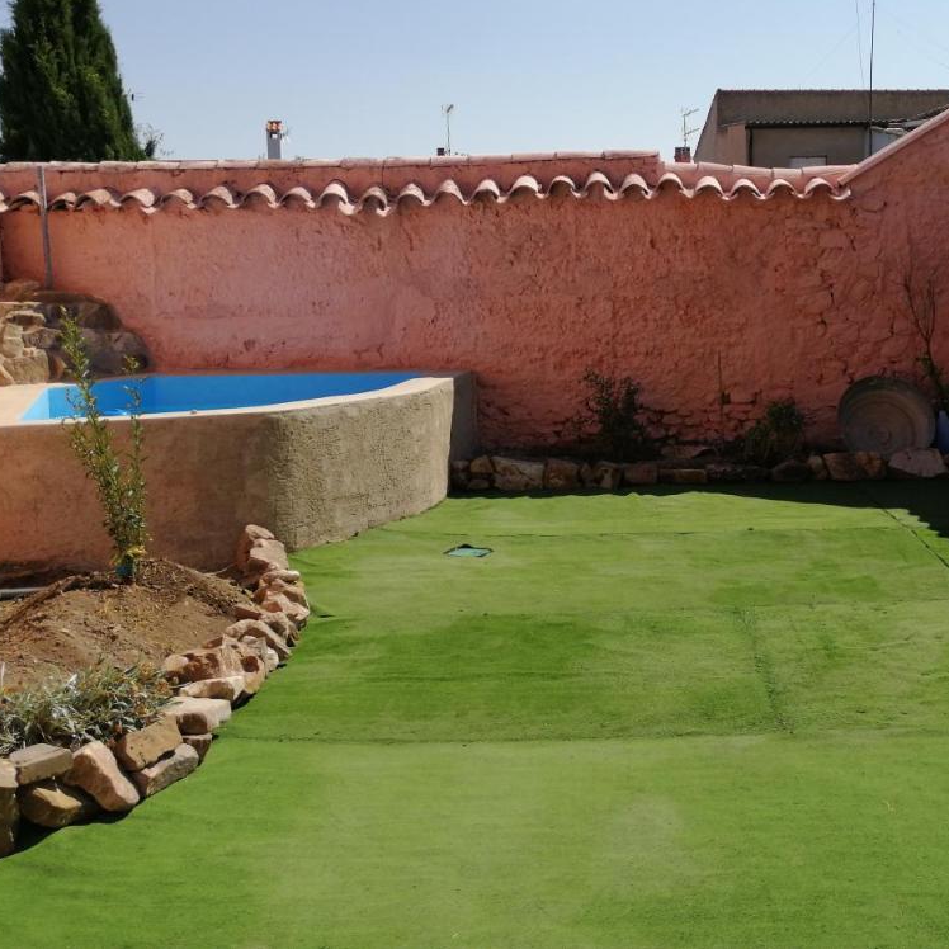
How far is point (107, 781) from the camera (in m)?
3.67
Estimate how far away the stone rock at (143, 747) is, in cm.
386.9
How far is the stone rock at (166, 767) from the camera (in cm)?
388.3
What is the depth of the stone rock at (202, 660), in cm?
468.8
